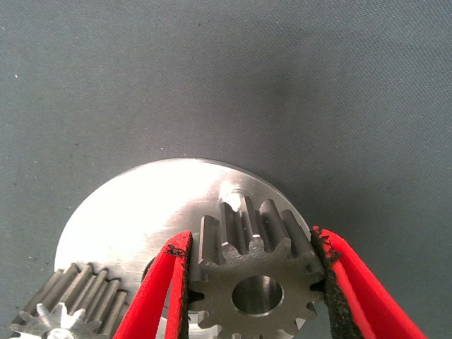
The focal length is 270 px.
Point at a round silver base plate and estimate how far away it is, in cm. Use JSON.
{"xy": [123, 224], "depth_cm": 13.3}
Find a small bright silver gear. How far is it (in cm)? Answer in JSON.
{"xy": [256, 266], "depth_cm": 7.6}
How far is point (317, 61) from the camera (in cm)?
12.3
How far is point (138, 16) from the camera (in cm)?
11.5
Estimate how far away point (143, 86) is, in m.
0.123
